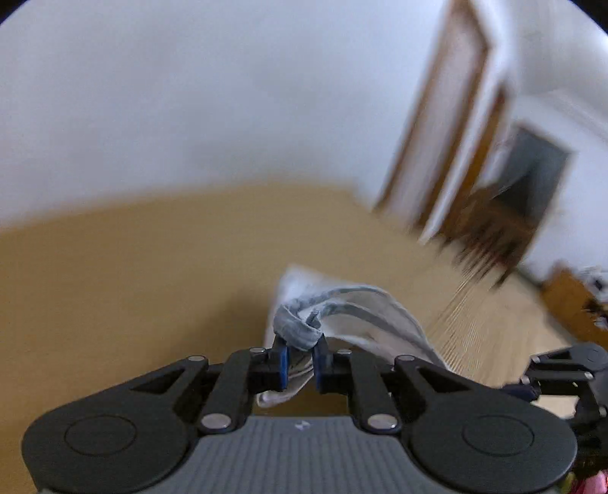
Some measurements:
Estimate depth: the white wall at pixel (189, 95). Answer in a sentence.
In this image, the depth of the white wall at pixel (189, 95) is roughly 18.3 inches.
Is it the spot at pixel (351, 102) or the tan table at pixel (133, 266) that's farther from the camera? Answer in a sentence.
Out of the spot at pixel (351, 102) and the tan table at pixel (133, 266), the one further from the camera is the spot at pixel (351, 102).
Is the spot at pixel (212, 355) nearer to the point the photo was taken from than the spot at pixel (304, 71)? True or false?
true
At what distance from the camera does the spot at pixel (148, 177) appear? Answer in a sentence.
Looking through the camera, the spot at pixel (148, 177) is about 20.3 inches away.
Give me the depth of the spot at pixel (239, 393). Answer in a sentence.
Along the camera's viewing axis, the spot at pixel (239, 393) is 2.7 inches out.
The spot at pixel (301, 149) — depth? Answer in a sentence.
The range from the camera to the spot at pixel (301, 149) is 30.4 inches.
